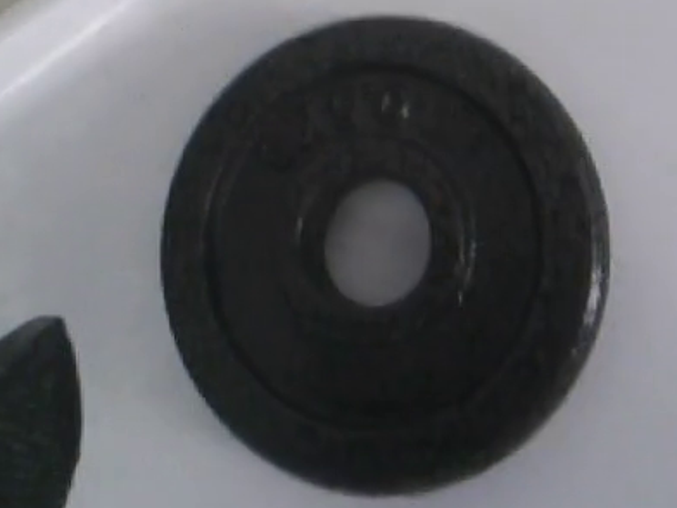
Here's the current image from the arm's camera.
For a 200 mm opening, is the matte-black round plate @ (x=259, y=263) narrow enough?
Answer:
Yes.
